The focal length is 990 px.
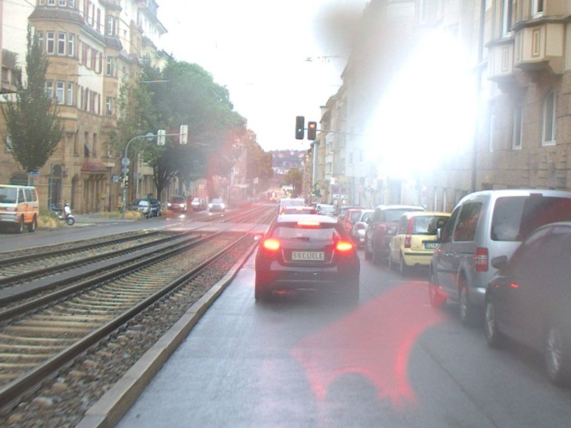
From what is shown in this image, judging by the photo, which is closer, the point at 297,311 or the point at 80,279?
the point at 297,311

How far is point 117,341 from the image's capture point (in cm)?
1177

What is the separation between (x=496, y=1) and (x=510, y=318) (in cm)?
2220

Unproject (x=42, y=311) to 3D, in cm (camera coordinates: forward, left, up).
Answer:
(1441, 350, -133)

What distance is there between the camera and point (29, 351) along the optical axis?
36.5ft

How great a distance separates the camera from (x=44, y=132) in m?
47.5

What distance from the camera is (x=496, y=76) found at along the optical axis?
103 feet

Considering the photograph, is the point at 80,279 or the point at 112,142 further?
the point at 112,142

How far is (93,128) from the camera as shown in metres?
80.0

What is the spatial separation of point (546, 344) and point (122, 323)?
600cm

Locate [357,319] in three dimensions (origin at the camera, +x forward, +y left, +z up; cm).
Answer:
(1390, -101, -140)

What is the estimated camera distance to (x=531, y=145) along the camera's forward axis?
2916 centimetres

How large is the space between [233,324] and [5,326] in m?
2.94

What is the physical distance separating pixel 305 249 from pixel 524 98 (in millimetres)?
16893

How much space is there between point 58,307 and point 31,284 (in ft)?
6.96

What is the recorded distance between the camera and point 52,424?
7.18 meters

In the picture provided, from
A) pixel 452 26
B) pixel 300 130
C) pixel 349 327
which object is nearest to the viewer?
pixel 349 327

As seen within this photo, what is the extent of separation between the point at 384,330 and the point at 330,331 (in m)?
0.70

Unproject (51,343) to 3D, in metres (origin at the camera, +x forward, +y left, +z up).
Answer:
(11.68, 2.73, -1.44)

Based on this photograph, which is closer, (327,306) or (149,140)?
(327,306)

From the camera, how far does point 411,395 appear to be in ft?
28.4

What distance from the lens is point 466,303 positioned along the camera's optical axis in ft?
45.7

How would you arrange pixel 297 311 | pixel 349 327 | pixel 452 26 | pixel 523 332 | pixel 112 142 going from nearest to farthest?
pixel 523 332 < pixel 349 327 < pixel 297 311 < pixel 452 26 < pixel 112 142
